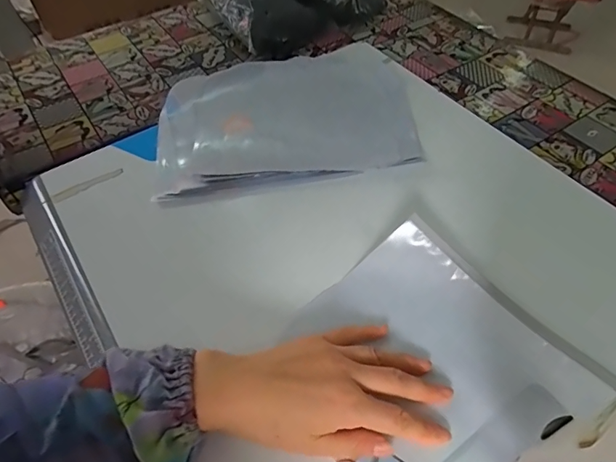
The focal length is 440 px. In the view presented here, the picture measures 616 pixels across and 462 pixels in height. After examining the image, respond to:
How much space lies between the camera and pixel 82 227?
0.478m

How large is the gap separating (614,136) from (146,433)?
613 millimetres

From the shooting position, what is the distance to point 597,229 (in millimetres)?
438

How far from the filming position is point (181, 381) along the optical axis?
0.306 meters

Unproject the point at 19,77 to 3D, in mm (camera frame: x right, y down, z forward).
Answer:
(-423, -225, 642)

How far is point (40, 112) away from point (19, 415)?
0.443 m

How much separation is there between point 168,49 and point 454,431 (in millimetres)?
652

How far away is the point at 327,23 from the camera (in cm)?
69.2

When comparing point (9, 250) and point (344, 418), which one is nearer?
point (344, 418)

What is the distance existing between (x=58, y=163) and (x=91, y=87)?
151mm

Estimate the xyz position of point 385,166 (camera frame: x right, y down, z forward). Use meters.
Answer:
(0.089, -0.074, 0.505)

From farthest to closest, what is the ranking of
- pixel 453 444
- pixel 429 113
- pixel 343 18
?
pixel 343 18 > pixel 429 113 > pixel 453 444

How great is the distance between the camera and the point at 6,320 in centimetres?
77.9

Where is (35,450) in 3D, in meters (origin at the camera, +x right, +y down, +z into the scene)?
(-0.179, 0.143, 0.286)

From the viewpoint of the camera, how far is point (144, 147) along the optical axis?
0.542 m

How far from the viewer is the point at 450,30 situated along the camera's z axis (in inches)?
28.12

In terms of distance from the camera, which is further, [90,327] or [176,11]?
[176,11]

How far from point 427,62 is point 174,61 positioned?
0.383 meters

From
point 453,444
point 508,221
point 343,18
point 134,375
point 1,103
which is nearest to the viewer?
point 134,375

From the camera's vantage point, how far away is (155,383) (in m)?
0.301

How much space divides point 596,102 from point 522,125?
12.2 centimetres

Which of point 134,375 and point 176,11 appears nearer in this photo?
point 134,375

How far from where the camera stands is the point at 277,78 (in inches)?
23.17
